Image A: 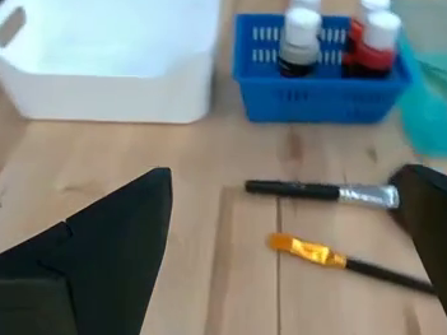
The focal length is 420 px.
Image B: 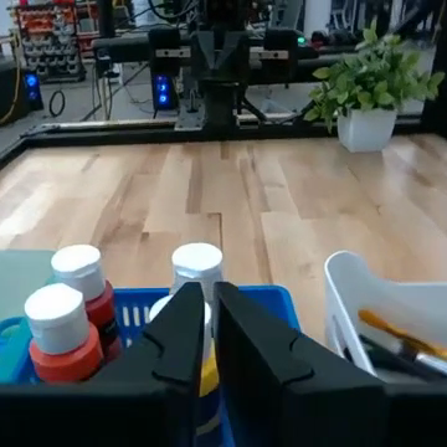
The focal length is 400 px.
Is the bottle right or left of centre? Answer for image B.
left
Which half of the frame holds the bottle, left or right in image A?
right
